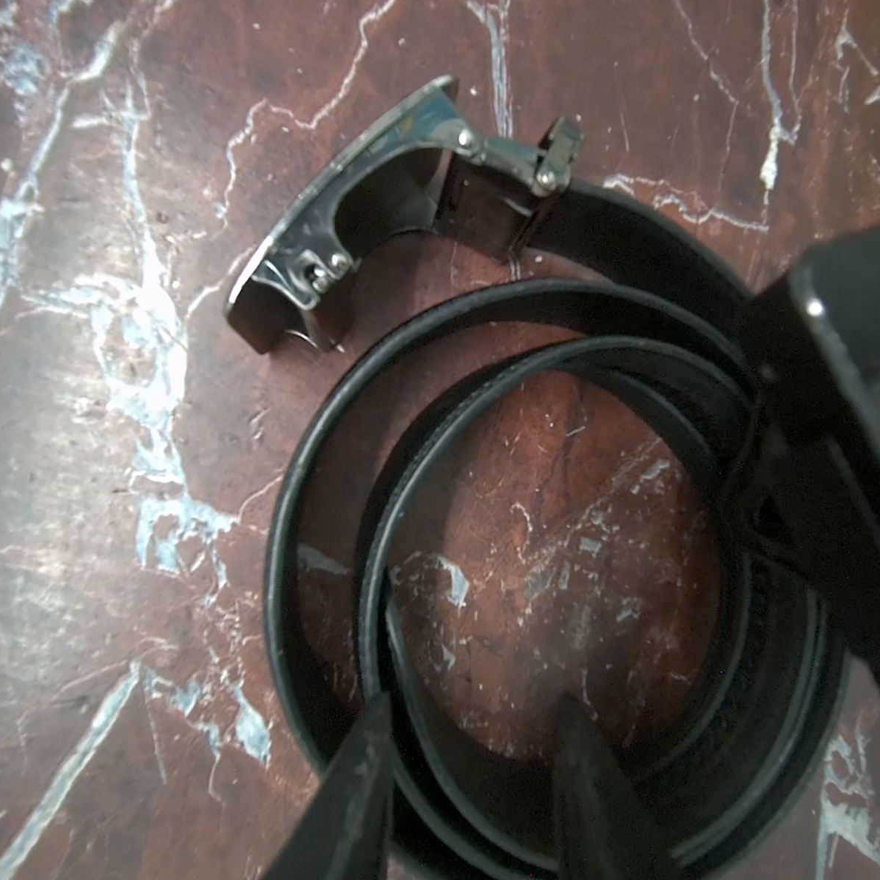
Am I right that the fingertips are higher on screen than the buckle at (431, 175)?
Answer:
No.
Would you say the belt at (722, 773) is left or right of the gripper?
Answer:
Compared with the jaws, the belt at (722, 773) is off to the right.
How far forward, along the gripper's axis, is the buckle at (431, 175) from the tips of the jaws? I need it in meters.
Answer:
To be level with the buckle at (431, 175), the gripper must still advance 0.067 m.
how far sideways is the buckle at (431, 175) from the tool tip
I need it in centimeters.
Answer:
The sideways correction needed to align the end effector with the buckle at (431, 175) is 1.0 cm to the left.
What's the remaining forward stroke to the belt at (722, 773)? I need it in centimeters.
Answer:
The remaining forward travel before the fingers are even with the belt at (722, 773) is 1.9 cm.
